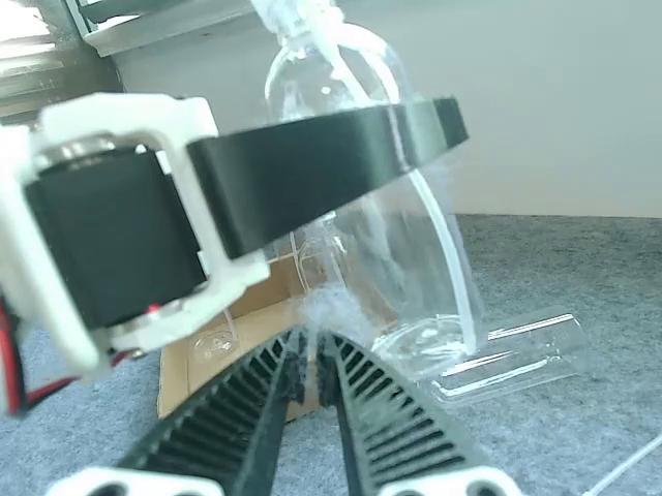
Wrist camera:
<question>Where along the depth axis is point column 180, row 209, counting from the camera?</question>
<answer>8.7 cm.</answer>
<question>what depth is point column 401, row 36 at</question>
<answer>44.0 cm.</answer>
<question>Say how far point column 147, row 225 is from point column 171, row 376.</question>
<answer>26.2 cm.</answer>
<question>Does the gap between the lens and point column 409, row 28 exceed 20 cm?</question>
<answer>Yes.</answer>
